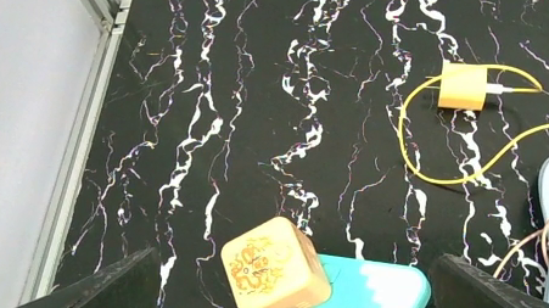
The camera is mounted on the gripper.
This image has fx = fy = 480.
If the yellow cube seen at (278, 278) were moved halfway toward the yellow plug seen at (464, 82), would it then be right of the yellow plug in the camera's view? -> No.
Putting the yellow plug into the spot the yellow cube seen at (278, 278) currently occupies means moving it which way in the image, left or right? -> Left.
